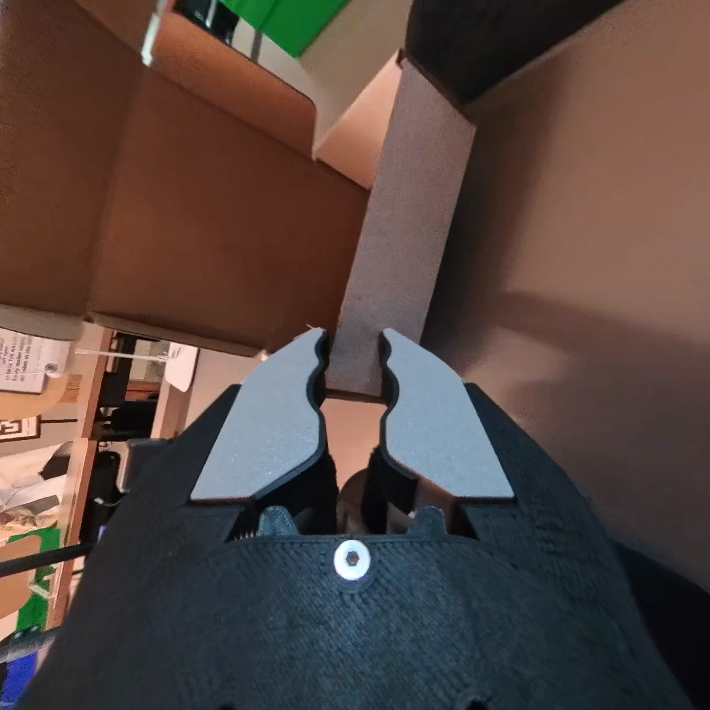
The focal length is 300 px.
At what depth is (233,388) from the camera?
9.2cm

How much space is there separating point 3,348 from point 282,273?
17.29 inches

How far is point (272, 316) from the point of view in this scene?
0.647 ft

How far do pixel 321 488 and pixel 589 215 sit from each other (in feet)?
0.527

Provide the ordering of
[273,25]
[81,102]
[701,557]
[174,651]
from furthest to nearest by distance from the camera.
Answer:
[273,25]
[81,102]
[701,557]
[174,651]

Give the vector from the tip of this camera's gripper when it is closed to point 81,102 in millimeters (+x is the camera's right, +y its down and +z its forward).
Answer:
(-136, -117, 6)

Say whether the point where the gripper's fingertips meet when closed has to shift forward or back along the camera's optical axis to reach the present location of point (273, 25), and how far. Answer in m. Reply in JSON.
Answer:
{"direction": "forward", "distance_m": 0.202}

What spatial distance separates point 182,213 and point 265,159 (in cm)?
6.1

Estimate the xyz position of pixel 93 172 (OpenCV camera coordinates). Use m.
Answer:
(-0.138, -0.096, 0.157)

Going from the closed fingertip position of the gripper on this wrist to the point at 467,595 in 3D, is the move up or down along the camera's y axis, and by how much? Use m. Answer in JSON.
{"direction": "down", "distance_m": 0.046}

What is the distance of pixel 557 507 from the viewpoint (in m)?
0.060

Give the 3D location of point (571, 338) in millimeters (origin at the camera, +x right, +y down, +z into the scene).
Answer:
(96, -7, 131)

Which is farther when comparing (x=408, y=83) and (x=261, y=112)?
(x=261, y=112)

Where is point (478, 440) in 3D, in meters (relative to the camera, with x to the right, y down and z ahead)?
(0.031, 0.021, 0.075)

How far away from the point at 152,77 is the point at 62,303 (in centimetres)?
13.1

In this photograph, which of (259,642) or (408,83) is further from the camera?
(408,83)

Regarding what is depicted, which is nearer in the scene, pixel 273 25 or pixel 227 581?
pixel 227 581

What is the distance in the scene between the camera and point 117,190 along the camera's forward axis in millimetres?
163

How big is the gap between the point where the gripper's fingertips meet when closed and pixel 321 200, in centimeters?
11.6

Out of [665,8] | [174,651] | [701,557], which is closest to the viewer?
[174,651]

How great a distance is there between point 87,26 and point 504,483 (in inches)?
10.17

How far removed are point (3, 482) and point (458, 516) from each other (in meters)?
2.966

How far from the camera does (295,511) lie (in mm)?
72

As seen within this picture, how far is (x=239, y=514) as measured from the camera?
0.060 meters

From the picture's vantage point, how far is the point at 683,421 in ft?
0.343

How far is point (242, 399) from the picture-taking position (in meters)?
0.088

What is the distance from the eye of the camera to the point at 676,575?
0.320 ft
